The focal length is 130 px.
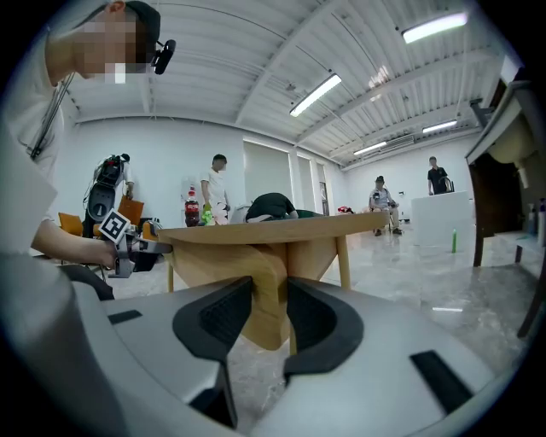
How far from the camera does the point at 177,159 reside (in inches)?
79.70

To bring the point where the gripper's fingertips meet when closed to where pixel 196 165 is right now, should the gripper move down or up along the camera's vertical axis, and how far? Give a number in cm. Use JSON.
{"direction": "up", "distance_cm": 105.4}

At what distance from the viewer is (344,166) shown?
4974 mm

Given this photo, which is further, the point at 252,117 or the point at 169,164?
the point at 252,117

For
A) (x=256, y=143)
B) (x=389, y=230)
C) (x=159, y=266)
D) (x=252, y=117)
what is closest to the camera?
(x=159, y=266)

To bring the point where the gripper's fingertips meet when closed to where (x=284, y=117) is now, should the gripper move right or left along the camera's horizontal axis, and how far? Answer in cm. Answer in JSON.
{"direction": "right", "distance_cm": 32.8}

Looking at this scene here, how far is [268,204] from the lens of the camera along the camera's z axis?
146.7 cm

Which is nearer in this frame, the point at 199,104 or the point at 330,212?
the point at 199,104

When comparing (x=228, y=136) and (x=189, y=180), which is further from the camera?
(x=228, y=136)

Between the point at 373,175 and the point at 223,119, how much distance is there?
5366 mm

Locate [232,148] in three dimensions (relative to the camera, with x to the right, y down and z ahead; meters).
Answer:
(-0.882, -1.546, 2.663)

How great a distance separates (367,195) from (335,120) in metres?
3.281

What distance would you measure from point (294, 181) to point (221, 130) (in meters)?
2.375

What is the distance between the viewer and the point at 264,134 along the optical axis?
3.007m

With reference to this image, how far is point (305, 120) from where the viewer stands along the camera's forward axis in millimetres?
2822

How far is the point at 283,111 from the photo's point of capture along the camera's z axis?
8.127 feet

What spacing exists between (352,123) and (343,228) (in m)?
4.316

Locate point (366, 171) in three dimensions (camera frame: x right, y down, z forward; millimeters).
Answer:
(3815, -1774, 4340)

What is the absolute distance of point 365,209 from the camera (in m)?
3.210

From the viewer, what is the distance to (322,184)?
4617mm

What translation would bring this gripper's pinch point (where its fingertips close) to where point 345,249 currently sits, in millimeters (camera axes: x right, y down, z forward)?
(253, 58, 277)

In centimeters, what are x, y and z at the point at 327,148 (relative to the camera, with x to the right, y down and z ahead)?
(202.5, -247.2, 414.9)

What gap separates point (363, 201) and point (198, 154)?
5.684 meters

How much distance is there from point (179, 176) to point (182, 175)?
0.215 ft

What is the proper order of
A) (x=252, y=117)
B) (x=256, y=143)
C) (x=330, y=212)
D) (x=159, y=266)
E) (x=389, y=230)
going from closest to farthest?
1. (x=159, y=266)
2. (x=389, y=230)
3. (x=252, y=117)
4. (x=256, y=143)
5. (x=330, y=212)

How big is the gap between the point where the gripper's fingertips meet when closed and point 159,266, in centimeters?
188.2

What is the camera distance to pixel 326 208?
4.652 metres
